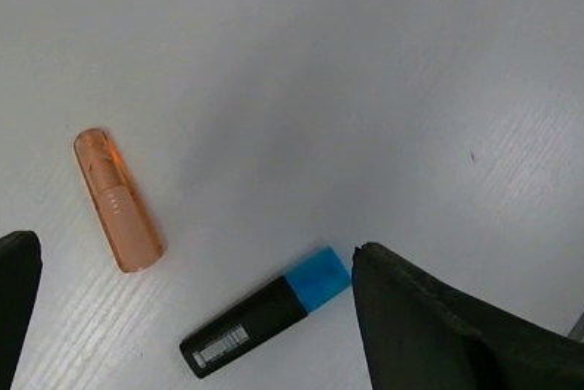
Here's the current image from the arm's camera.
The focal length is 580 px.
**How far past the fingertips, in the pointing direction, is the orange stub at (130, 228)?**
10.7 cm

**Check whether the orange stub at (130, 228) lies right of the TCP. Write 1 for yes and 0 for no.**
0

